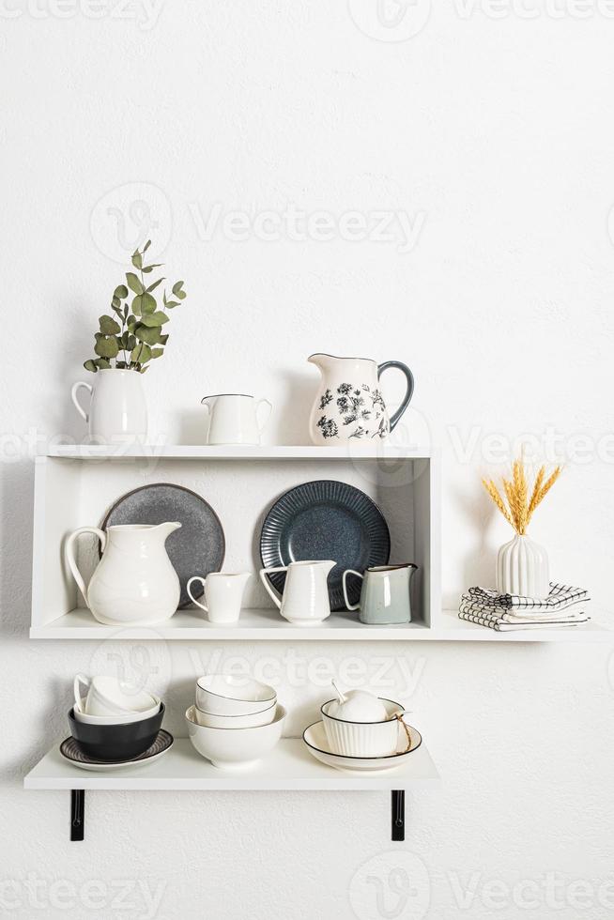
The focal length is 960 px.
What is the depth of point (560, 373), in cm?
202.2
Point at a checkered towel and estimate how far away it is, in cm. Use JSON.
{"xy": [525, 608], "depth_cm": 180.7}
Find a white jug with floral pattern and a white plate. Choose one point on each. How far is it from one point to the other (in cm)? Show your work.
White jug with floral pattern: pixel (353, 400), depth ≈ 182.9 cm
White plate: pixel (358, 762), depth ≈ 177.0 cm
Difference across the image ≈ 67.1 cm
Depth difference = 182.9 - 177.0 = 5.9 cm
Distance = sqrt(difference across the image^2 + depth difference^2) = sqrt(67.1^2 + 5.9^2) = 67.4 cm
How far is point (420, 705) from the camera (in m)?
1.98
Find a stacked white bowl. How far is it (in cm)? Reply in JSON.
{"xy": [234, 720], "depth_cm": 177.7}
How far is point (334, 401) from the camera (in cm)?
183.5
